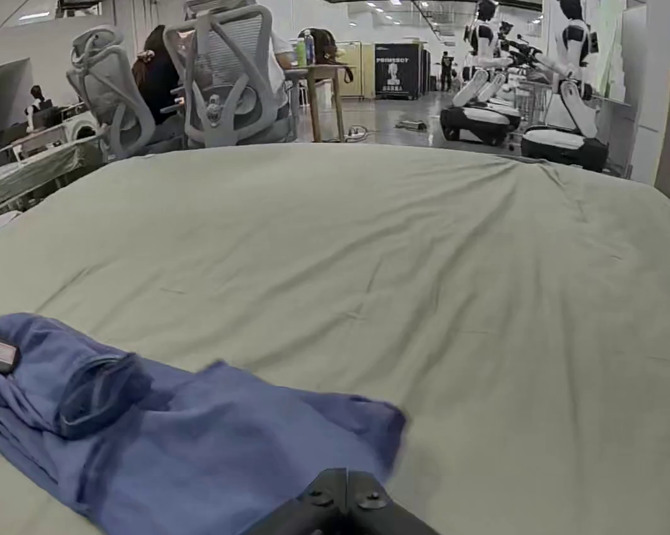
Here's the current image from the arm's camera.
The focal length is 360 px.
measured distance the spot at pixel (498, 43) to the spot at pixel (430, 489) (feet) = 12.6
the spot at pixel (463, 530) camera range (feet) = 0.5
estimated 3D distance, the spot at pixel (308, 76) to the spot at pixel (463, 530) (feet) = 6.6
the spot at pixel (281, 83) range from camera (feet) = 5.1
